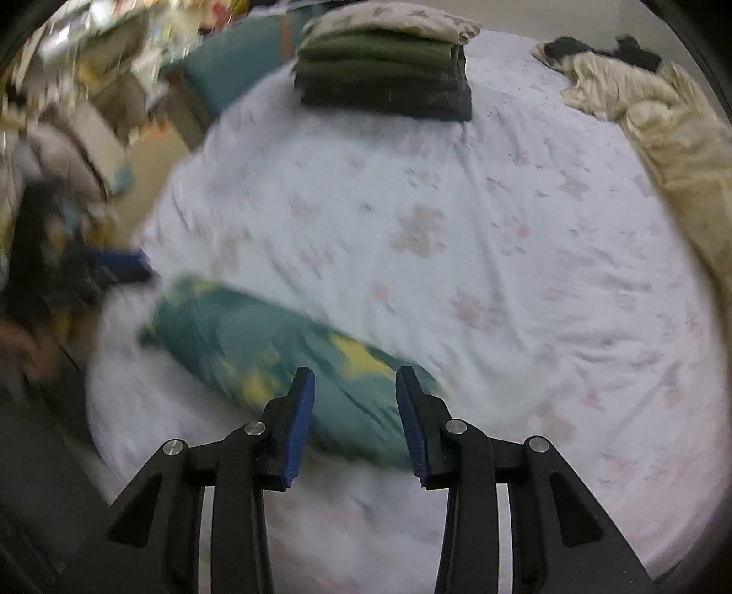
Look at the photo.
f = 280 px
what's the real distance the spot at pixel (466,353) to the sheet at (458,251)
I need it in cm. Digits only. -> 11.3
